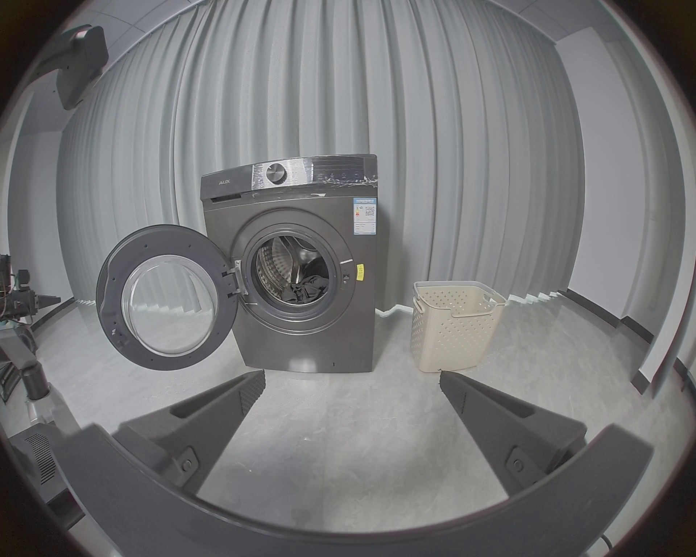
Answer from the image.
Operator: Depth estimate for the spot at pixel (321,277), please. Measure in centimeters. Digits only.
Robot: 82
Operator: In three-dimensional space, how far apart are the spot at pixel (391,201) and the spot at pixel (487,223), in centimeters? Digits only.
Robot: 71
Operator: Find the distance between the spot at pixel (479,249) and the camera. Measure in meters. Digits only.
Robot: 1.14
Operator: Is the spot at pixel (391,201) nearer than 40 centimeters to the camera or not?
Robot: no
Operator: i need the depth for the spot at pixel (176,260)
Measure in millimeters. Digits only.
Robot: 420
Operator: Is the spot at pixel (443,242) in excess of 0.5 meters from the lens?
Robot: yes
